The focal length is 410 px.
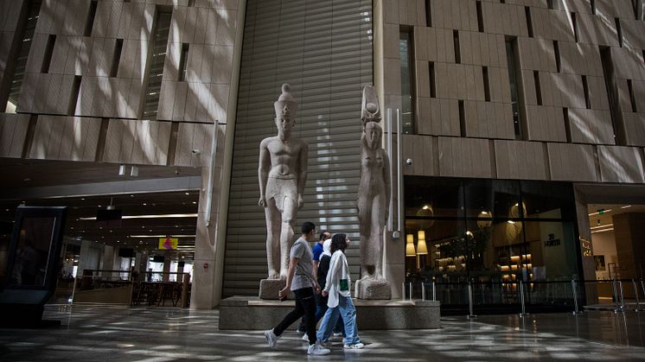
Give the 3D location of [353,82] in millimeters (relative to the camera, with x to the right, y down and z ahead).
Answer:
(1086, -3488, 14516)

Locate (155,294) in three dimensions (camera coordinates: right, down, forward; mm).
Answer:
(-6048, 4094, 14828)

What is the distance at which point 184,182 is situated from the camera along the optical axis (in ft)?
48.1

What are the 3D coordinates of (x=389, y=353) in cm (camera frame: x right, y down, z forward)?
(72, 186, 441)

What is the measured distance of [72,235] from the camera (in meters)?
31.8

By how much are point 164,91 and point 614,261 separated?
75.5ft

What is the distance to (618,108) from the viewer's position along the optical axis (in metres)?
14.5

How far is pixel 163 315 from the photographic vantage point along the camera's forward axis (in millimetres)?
9672

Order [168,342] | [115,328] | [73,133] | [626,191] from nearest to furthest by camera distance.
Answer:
[168,342] < [115,328] < [73,133] < [626,191]

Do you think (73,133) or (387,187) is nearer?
(387,187)

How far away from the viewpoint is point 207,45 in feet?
45.2

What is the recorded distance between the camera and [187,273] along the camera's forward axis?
1284 cm

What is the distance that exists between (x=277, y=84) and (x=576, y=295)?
466 inches

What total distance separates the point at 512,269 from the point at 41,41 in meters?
17.0

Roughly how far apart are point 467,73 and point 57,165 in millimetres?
14054

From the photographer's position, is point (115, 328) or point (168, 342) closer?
point (168, 342)

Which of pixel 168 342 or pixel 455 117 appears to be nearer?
pixel 168 342

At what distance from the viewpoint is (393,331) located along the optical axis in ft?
21.7

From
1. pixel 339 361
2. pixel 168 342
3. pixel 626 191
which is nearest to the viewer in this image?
pixel 339 361

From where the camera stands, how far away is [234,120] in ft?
47.8

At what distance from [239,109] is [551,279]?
12056mm

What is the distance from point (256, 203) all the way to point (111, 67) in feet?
21.3

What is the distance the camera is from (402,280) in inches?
476
